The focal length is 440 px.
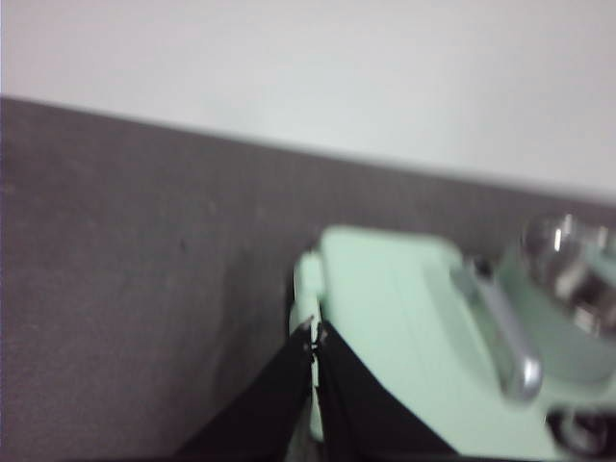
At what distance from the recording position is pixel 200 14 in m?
0.60

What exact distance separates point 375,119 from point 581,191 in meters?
0.48

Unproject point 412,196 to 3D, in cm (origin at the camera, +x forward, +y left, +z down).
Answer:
(72.2, -16.0, -5.8)

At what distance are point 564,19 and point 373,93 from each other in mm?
300

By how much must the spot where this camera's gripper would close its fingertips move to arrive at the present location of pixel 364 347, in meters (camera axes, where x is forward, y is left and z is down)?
(0.240, -0.040, 0.067)

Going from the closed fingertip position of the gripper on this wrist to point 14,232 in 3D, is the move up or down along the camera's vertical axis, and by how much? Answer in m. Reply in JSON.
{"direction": "up", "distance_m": 0.029}

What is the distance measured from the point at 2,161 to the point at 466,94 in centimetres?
67.9

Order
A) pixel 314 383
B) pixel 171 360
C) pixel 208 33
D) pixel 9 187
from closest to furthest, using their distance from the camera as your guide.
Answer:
pixel 314 383, pixel 171 360, pixel 9 187, pixel 208 33

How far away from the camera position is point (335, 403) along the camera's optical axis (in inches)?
3.28

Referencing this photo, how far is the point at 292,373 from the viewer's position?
9.0 cm

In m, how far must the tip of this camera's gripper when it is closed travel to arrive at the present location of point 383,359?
0.25

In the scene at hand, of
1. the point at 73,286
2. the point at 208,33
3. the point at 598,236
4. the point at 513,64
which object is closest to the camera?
the point at 73,286

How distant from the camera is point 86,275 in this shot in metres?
0.45

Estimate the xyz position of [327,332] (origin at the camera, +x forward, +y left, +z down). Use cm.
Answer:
(11.0, -0.3, 2.5)

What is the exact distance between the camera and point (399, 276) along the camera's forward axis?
17.23 inches

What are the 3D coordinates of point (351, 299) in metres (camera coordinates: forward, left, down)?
(0.399, -0.033, 0.062)

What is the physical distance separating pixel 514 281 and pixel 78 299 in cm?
42.4

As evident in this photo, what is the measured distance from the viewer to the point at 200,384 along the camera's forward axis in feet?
1.30

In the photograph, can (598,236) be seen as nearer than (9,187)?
Yes

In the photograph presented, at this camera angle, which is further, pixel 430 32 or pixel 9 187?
pixel 430 32

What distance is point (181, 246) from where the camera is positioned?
513 mm

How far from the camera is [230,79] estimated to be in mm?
669

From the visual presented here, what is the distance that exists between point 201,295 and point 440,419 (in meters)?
0.27

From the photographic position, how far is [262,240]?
0.56m

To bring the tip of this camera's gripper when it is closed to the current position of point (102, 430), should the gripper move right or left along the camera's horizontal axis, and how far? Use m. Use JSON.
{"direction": "left", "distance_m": 0.170}

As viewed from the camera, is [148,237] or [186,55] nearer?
[148,237]

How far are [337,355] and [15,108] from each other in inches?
28.35
